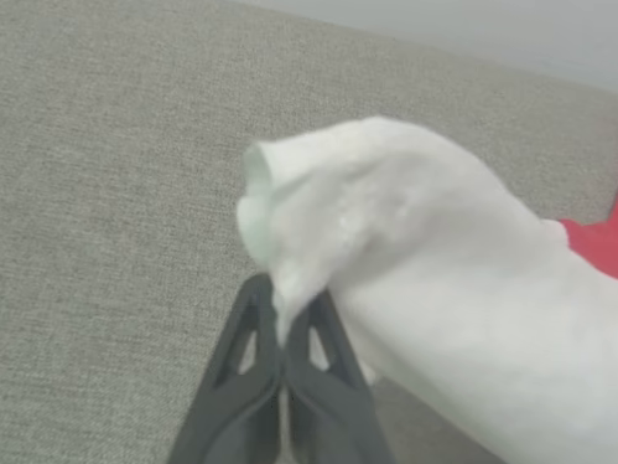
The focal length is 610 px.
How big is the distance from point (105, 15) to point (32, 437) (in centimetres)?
25.3

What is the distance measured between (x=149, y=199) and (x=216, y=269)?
0.137 feet

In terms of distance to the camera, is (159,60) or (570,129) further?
(570,129)

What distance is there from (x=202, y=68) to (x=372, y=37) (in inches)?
5.38

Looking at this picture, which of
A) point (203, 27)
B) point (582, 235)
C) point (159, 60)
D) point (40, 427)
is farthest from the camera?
point (203, 27)

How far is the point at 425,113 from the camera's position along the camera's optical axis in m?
0.33

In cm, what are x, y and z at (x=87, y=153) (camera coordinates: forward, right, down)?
(24.4, -8.8, -3.2)

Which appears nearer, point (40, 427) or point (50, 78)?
point (40, 427)

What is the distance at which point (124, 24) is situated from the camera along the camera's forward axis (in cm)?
33.7

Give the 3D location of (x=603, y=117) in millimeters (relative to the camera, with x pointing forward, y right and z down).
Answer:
(382, 185, -73)

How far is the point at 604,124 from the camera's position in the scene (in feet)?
1.23

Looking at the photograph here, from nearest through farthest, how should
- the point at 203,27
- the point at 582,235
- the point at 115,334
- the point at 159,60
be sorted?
the point at 115,334 < the point at 582,235 < the point at 159,60 < the point at 203,27

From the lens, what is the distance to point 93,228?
0.22 meters

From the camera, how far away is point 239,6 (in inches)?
15.56

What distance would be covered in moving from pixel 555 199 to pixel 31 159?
0.764 ft

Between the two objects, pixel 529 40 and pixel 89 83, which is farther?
pixel 529 40

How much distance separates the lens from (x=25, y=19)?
0.32m

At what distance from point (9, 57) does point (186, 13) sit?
0.12 meters

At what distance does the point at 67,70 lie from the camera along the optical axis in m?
0.28

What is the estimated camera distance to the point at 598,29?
579mm

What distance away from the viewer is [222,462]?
0.07 meters

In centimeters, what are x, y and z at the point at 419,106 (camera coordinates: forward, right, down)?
(33.3, 6.0, -6.9)

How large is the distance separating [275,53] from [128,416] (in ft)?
0.77
